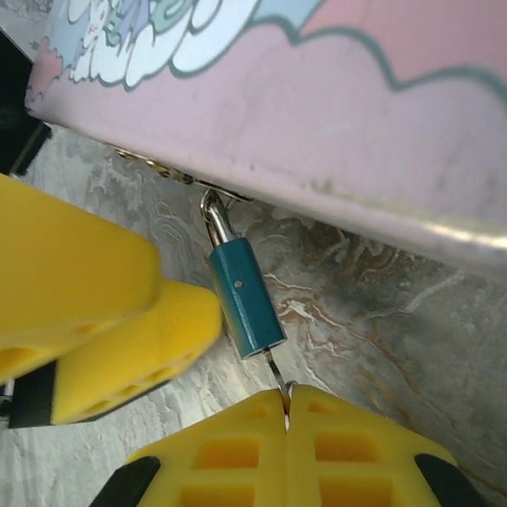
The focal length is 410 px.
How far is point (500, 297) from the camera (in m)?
0.09
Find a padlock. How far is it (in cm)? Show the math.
Position in the image: (247, 296)
Edge pixels: (215, 279), (256, 263)
Size in the image = sqrt((256 - 215)^2 + (279 - 263)^2) = 44 px
Actual size ≈ 1.0 cm
Depth = focal length * actual size / size in the image = 410 * 1.0 / 44 = 9.3 cm
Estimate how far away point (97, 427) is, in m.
0.21
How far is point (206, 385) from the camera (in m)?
0.16
